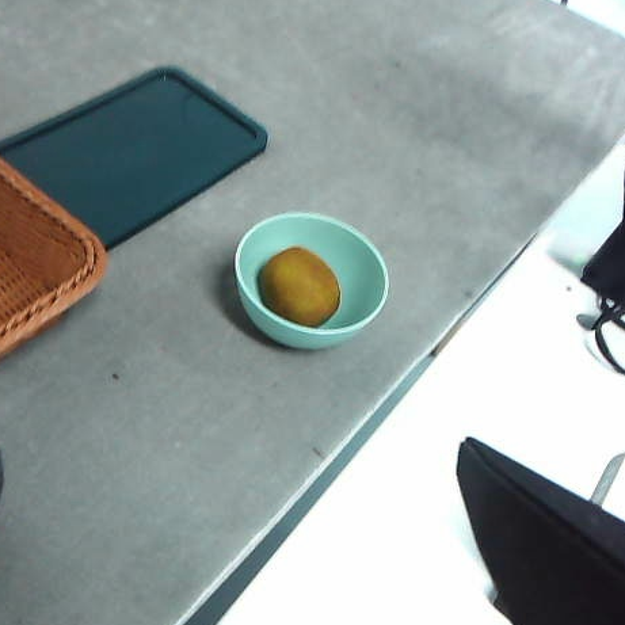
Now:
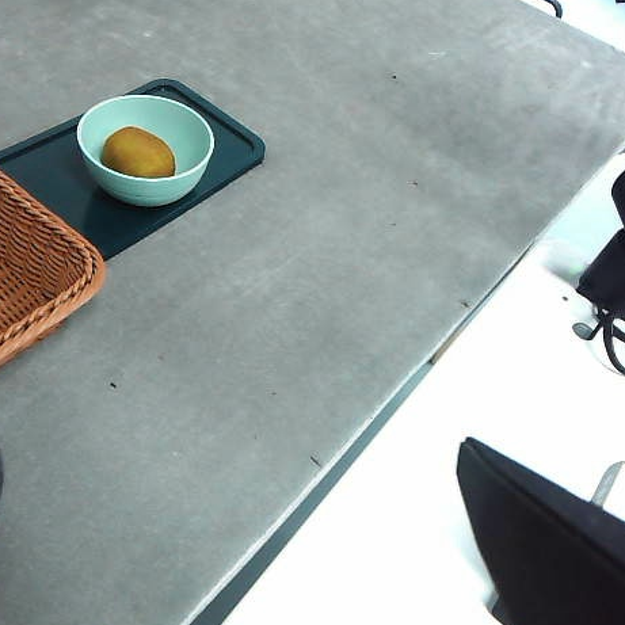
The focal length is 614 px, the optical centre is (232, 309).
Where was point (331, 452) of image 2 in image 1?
[333, 443]
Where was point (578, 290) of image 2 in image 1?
[582, 280]
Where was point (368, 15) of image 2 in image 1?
[371, 2]
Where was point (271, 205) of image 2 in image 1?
[274, 195]
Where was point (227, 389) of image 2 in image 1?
[229, 380]
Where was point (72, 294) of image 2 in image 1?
[74, 285]
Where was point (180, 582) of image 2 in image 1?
[183, 572]
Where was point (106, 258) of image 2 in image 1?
[108, 248]
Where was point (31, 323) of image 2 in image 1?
[33, 313]
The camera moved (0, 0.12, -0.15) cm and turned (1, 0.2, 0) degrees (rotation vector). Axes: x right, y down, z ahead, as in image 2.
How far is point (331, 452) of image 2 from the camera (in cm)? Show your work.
Same point in image 1: (333, 443)
Lens distortion: small
Without the rotation = (333, 443) rotated by (-1, -0.2, 0) degrees = (331, 454)
Disparity in y = 454 − 452 = 2 px, too small to triangulate
Depth ≈ 44.9 cm
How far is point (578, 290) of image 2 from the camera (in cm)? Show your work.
Same point in image 1: (582, 280)
Lens distortion: small
Without the rotation = (582, 280) rotated by (-1, -0.2, 0) degrees = (579, 291)
Disparity in x = 579 − 578 = 1 px, too small to triangulate
Depth ≈ 58.6 cm
